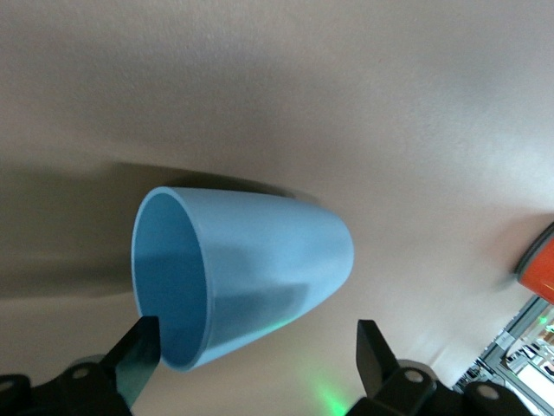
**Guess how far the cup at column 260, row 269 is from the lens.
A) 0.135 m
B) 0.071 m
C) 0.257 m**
A

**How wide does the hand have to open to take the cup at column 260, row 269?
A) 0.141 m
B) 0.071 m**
B

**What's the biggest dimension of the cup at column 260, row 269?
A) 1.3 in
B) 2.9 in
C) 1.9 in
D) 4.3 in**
D

